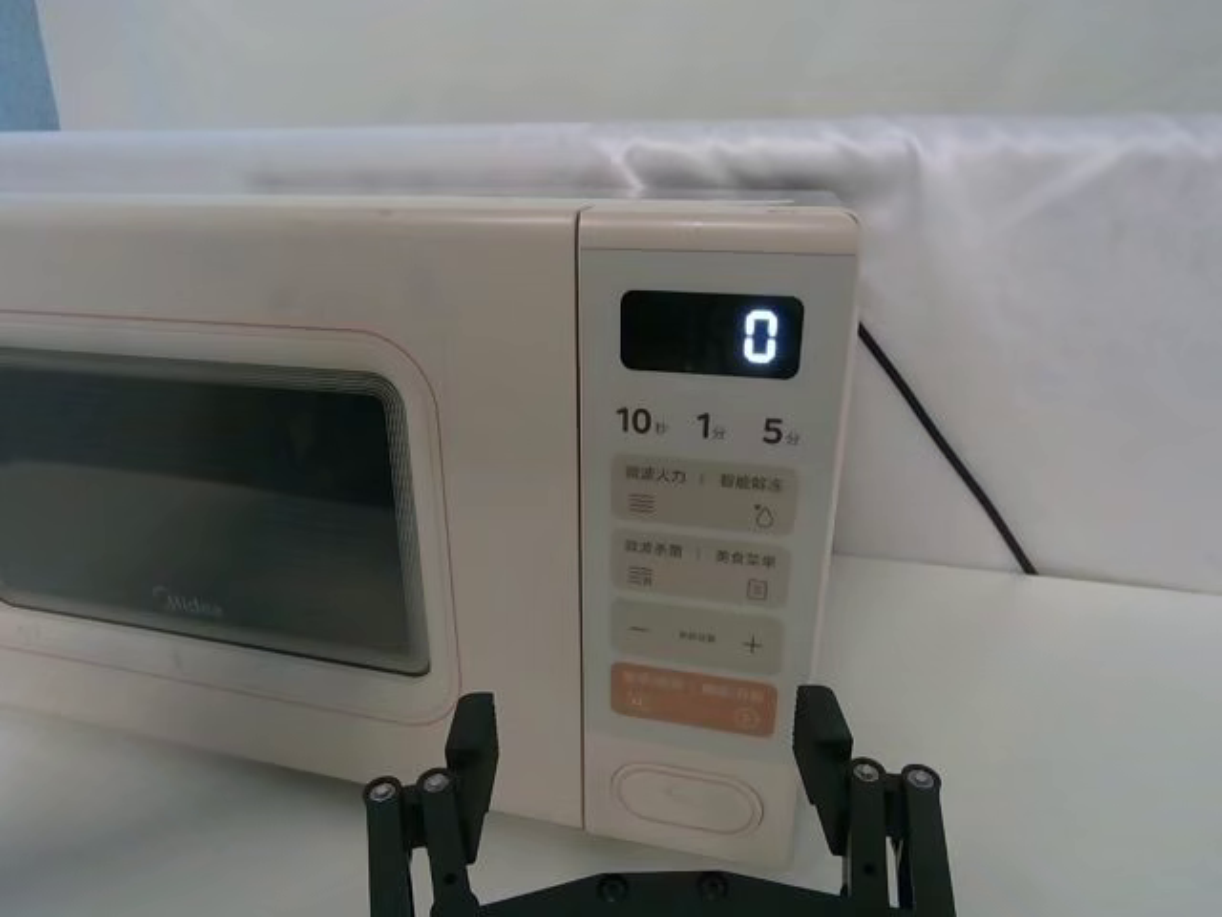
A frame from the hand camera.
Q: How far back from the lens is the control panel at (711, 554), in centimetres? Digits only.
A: 24.4
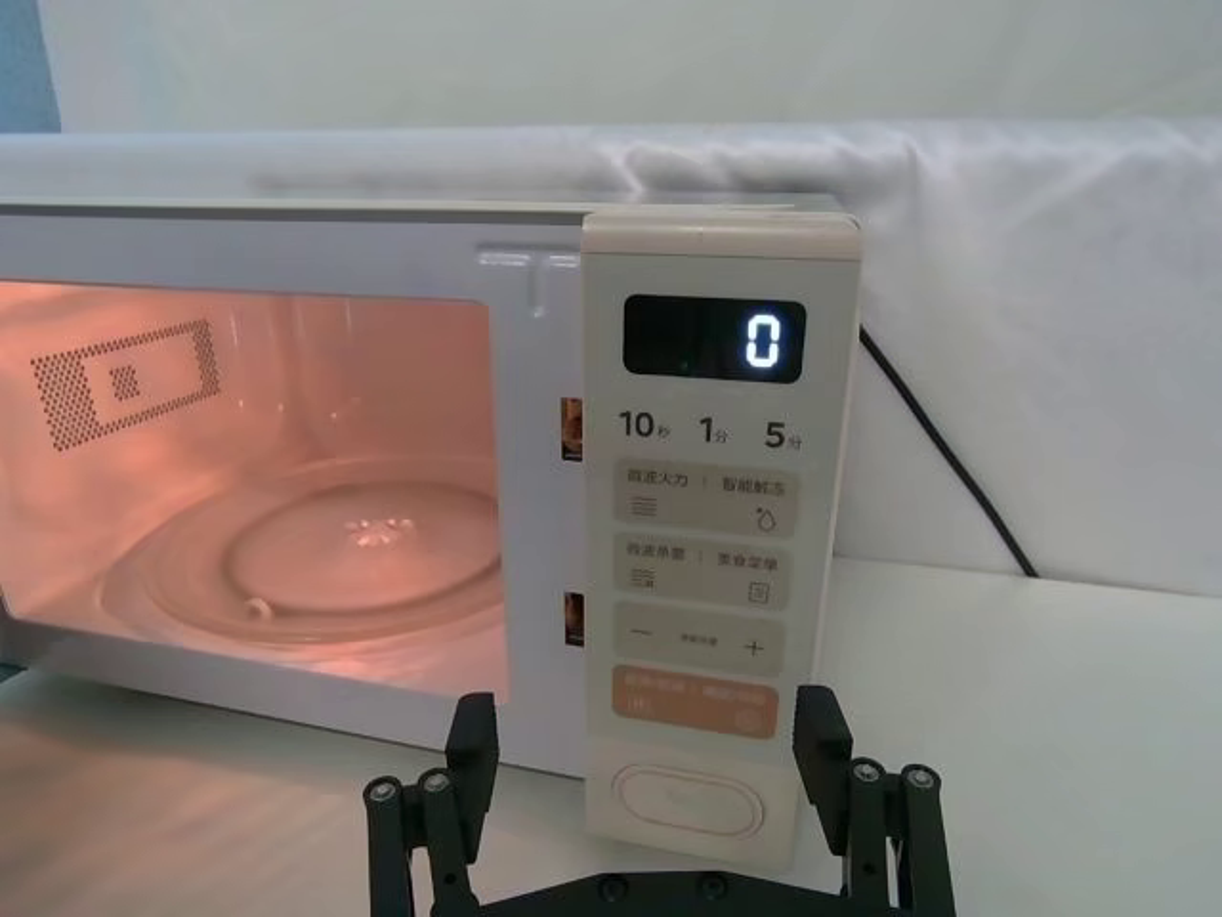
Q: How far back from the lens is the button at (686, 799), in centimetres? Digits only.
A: 28.4
